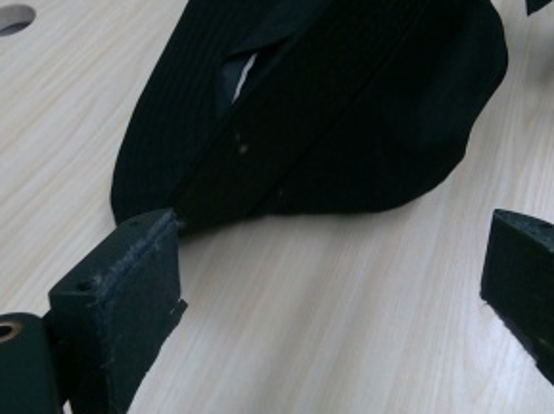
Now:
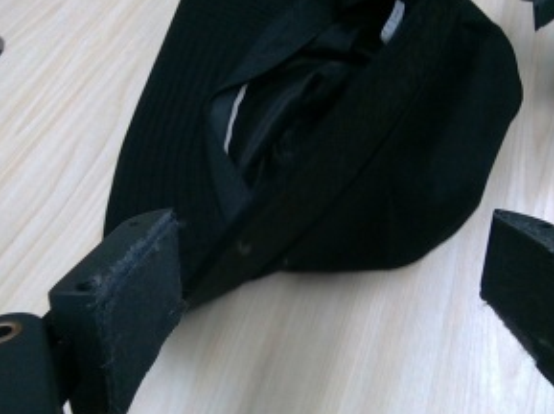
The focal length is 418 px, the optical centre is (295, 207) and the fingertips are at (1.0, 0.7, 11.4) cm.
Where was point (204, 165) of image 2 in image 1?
[211, 118]
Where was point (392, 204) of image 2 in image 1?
[380, 144]
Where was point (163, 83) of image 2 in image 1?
[180, 50]
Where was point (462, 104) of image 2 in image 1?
[451, 64]
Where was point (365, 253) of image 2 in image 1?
[354, 189]
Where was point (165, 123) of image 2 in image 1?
[179, 84]
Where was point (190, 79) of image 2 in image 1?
[205, 48]
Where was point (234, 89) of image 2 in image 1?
[245, 55]
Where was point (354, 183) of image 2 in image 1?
[345, 117]
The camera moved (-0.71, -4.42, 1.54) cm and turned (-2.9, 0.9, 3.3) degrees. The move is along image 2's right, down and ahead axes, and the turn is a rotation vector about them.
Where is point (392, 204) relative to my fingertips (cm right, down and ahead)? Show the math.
Match in image 1: (380, 144)
Lens distortion: small
Without the rotation = (380, 144) rotated by (2.9, -0.9, -3.3) degrees = (370, 118)
Disparity in y = 118 - 204 = -86 px
Pixels from centre = 118 - 207 = -89 px
Depth = (focal length * move down - pixels from centre * move ahead) / disparity = (418 * (-4.42) - (-89) * 1.54) / (-86) = (-1847.56 - (-137.06)) / (-86) = -1710.5 / (-86) = 19.9 cm
Right of the camera = (x - centre x) * depth / focal length = (392 - 295) * 19.9 / 418 = 4.6 cm
Down from the camera = (y - centre y) * depth / focal length = (204 - 207) * 19.9 / 418 = -0.1 cm
From the fingertips = (right, down, depth) - fingertips = (4.6, -0.1, 19.9) - (1.0, 0.7, 11.4) = (3.6, -0.8, 8.5) cm
Would the fingertips close on that exact spot? no
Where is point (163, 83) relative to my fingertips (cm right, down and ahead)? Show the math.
Match in image 1: (180, 50)
Lens distortion: small
Without the rotation = (180, 50) rotated by (2.9, -0.9, -3.3) degrees = (161, 32)
Disparity in y = 32 - 83 = -51 px
Pixels from centre = 32 - 207 = -175 px
Depth = (focal length * move down - pixels from centre * move ahead) / disparity = (418 * (-4.42) - (-175) * 1.54) / (-51) = (-1847.56 - (-269.5)) / (-51) = -1578.06 / (-51) = 30.9 cm
Right of the camera = (x - centre x) * depth / focal length = (163 - 295) * 30.9 / 418 = -9.8 cm
Down from the camera = (y - centre y) * depth / focal length = (83 - 207) * 30.9 / 418 = -9.2 cm
From the fingertips = (right, down, depth) - fingertips = (-9.8, -9.2, 30.9) - (1.0, 0.7, 11.4) = (-10.8, -9.9, 19.5) cm
Would the fingertips close on that exact spot? no
